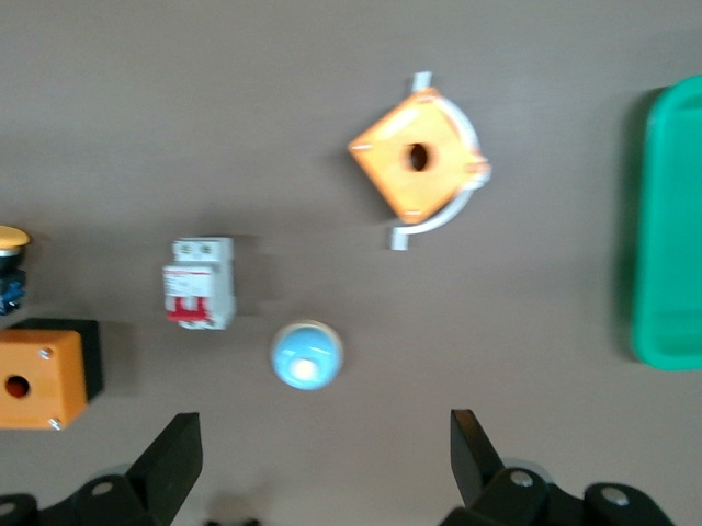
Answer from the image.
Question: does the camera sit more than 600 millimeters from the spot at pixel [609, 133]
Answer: no

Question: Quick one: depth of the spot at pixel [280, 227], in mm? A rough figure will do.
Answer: approximately 394 millimeters

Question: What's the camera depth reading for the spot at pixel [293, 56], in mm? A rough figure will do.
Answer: approximately 363 millimeters

